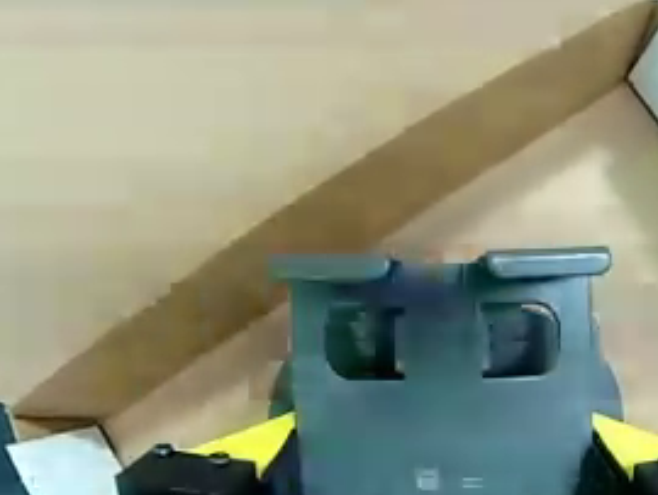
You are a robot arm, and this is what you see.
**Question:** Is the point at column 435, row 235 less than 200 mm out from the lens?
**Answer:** Yes.

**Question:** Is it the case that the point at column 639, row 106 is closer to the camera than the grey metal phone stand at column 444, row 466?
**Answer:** No.

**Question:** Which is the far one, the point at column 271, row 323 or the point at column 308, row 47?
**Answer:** The point at column 271, row 323.

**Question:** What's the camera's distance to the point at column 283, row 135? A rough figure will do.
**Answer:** 92 mm.

